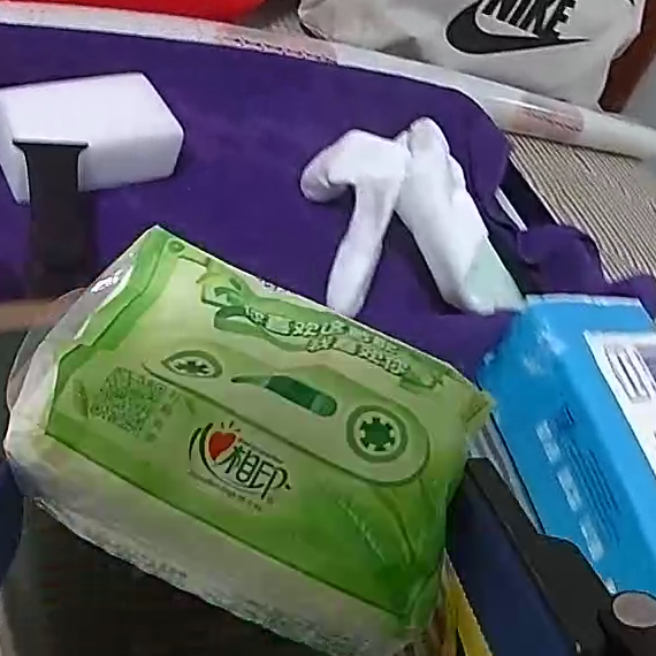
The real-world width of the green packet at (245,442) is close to 72 millimeters.
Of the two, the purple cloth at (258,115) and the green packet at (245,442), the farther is the purple cloth.
